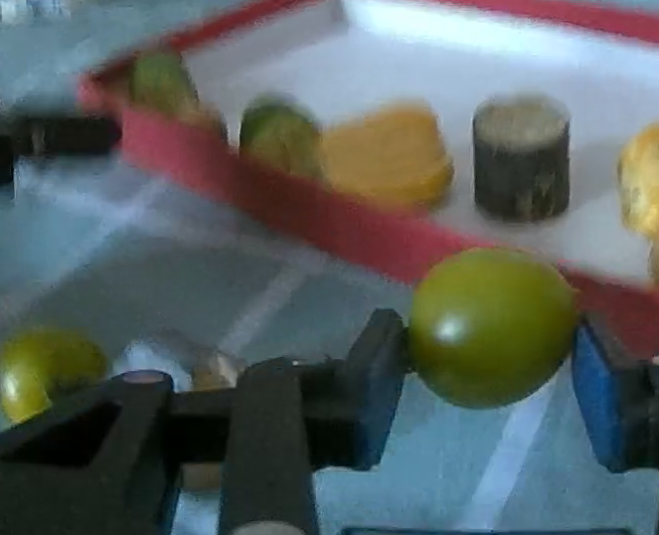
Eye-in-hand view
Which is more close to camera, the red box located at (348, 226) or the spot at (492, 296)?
the spot at (492, 296)

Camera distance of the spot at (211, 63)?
39.9 cm

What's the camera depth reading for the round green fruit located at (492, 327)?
13.1 cm

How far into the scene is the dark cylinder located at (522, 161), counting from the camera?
24.2 cm

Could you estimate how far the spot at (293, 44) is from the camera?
43.0 cm

